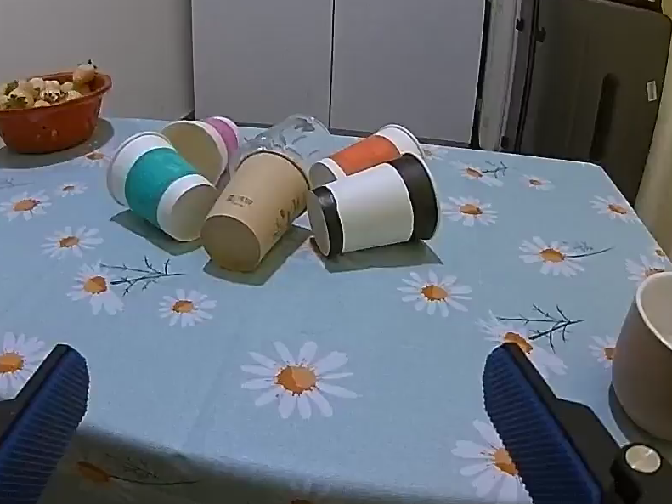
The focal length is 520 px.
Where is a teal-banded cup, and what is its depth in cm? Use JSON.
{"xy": [160, 186], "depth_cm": 41.7}
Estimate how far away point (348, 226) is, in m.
0.390
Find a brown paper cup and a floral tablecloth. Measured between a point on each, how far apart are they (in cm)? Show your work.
Brown paper cup: at (256, 207), depth ≈ 38.3 cm
Floral tablecloth: at (203, 369), depth ≈ 30.4 cm
Gap across the image ≈ 10.2 cm
Depth gap = 38.3 - 30.4 = 7.9 cm
Straight-line distance = sqrt(gap across the image^2 + depth gap^2) = sqrt(10.2^2 + 7.9^2) = 12.9 cm
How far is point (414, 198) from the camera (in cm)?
39.2
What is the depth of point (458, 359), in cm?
30.8
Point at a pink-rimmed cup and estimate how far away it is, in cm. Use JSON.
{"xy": [203, 144], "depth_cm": 49.3}
